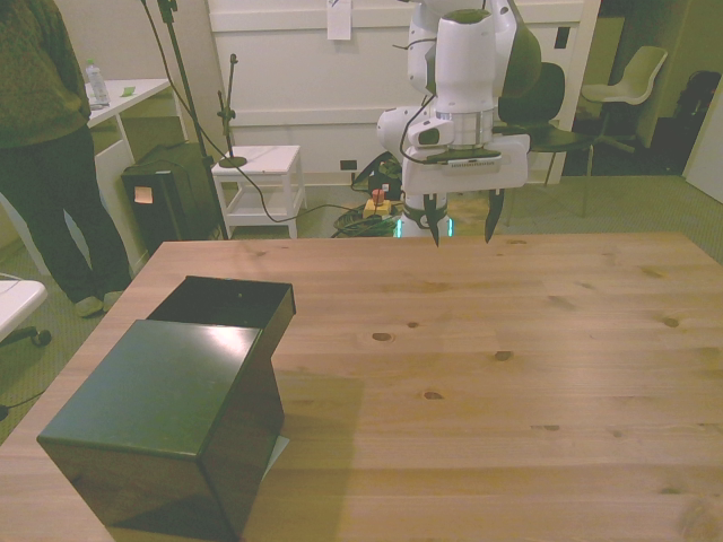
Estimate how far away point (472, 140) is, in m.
0.644
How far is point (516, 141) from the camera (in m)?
0.669
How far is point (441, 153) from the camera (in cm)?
66.8
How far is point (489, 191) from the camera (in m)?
0.719
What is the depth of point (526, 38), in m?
0.667
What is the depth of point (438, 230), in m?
0.744
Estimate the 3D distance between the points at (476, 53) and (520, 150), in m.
0.161
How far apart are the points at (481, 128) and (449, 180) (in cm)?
9.3
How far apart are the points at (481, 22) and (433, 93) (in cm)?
12.7
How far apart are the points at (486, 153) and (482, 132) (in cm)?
4.3
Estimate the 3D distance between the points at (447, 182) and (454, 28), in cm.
21.3
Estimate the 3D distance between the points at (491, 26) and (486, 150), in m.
0.166
